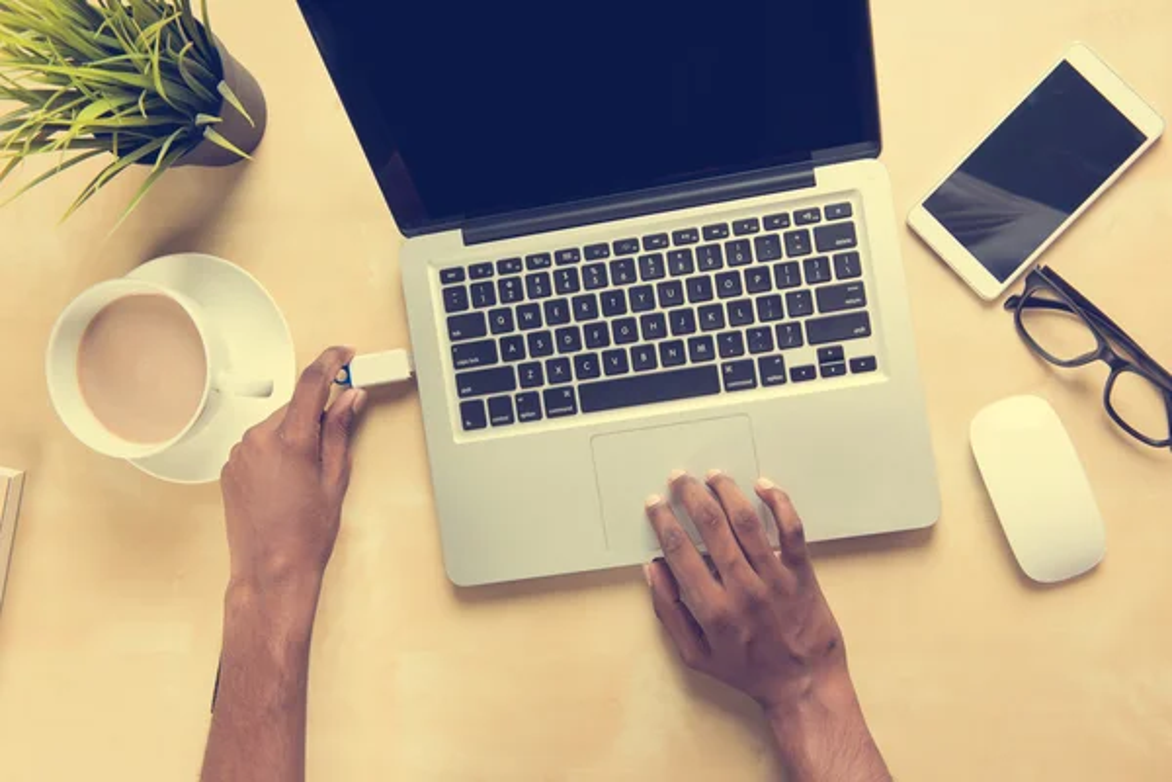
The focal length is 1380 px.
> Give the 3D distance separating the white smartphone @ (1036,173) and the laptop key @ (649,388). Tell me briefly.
About 281 millimetres apart.
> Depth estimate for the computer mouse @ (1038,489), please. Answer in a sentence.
I'd estimate 859 millimetres.
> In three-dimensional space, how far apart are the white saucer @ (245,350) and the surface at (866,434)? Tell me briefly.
Roughly 405 millimetres in a straight line.
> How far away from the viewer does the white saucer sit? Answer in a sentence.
It's roughly 908 millimetres from the lens.
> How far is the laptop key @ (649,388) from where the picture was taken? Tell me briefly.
Maybe 877 millimetres.
